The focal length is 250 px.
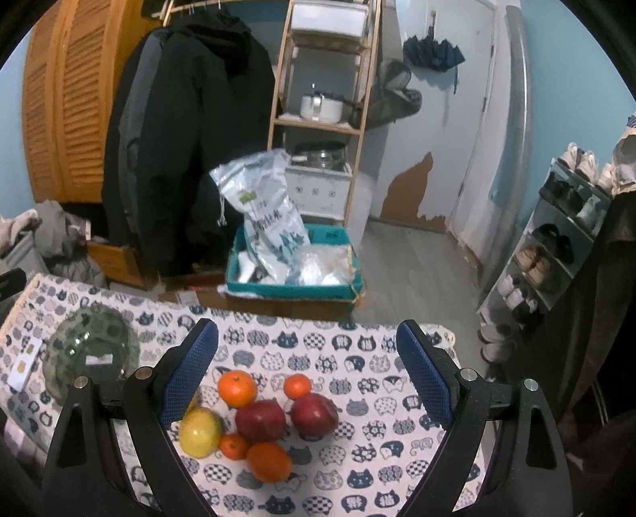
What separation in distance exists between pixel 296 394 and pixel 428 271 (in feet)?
4.118

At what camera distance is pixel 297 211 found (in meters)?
0.744

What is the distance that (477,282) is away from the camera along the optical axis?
1363 mm

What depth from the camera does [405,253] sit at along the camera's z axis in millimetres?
1505

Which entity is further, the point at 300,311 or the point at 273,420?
the point at 300,311

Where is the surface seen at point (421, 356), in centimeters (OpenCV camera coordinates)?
(4.1, 3.8, 8.6)

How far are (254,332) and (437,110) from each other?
5.408 ft

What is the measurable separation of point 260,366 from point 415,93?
34.99 inches

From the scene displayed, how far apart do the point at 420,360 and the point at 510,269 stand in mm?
1199

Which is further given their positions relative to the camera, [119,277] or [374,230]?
[374,230]

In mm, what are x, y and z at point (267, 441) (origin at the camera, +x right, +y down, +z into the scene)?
(-67, 252, 269)

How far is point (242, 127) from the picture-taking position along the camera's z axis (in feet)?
2.071

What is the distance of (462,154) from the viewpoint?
1.436 meters

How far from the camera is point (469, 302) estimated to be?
1.200 meters

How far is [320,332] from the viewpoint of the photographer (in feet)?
1.528

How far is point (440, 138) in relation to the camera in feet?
4.543

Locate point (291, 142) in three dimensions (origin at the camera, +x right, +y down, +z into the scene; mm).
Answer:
(-109, -481, 952)

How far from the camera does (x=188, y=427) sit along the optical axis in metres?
0.243

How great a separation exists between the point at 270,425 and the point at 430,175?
1.735 m

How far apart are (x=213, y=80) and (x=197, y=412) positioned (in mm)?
734

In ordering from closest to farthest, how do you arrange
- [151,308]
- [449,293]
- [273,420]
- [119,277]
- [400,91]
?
[273,420]
[151,308]
[400,91]
[119,277]
[449,293]

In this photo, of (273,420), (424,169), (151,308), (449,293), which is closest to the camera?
(273,420)

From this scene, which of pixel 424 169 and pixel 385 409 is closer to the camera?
pixel 385 409
